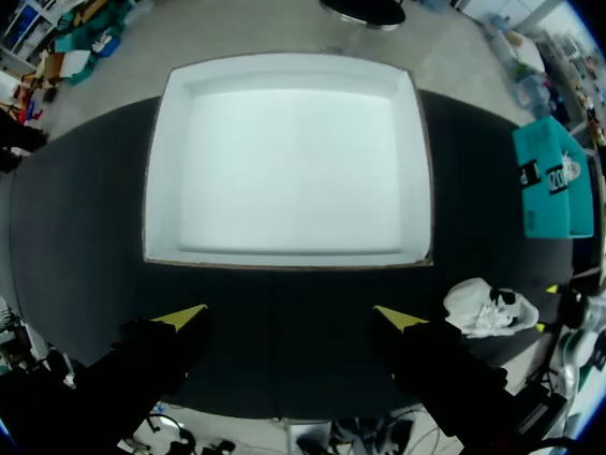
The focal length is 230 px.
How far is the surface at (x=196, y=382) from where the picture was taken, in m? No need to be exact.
0.35 metres.
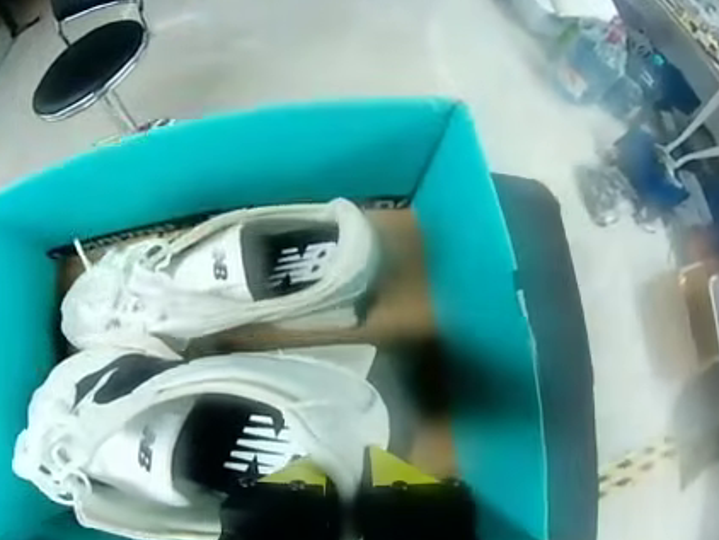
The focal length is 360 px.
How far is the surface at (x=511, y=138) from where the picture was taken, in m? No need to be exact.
1.34 metres.
